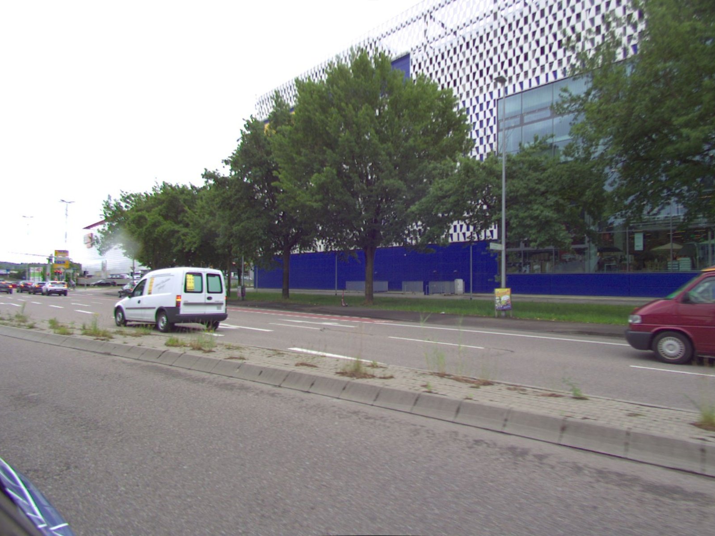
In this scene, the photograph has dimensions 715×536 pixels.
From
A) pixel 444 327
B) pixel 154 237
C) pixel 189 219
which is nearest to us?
pixel 444 327

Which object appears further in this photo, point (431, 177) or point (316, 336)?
point (431, 177)

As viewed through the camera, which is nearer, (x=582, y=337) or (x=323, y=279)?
(x=582, y=337)

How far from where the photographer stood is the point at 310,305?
34072mm

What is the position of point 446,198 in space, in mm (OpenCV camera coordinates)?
(4698, -3604, 23401)

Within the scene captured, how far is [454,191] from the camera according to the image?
70.7 ft

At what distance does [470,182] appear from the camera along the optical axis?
20.8m

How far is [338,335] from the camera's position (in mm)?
12654

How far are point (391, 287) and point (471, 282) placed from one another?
987 centimetres

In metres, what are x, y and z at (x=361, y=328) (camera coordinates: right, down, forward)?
(0.14, 2.05, 15.50)

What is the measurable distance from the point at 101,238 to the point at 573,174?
185 ft

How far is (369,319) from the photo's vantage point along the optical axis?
21.8 meters

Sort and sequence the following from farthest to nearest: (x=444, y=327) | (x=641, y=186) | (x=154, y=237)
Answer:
(x=154, y=237)
(x=641, y=186)
(x=444, y=327)

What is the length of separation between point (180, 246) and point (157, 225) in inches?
147

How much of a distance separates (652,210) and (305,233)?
80.1 ft

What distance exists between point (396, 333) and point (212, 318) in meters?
5.31

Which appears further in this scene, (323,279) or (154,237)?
(323,279)

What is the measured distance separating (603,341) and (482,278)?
28001mm

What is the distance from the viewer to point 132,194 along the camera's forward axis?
5839cm

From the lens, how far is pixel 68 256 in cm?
7389

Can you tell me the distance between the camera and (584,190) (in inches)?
857

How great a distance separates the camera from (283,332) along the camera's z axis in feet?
42.6

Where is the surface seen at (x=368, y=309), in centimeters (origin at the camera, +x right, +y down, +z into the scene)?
(69, 253, 2805)
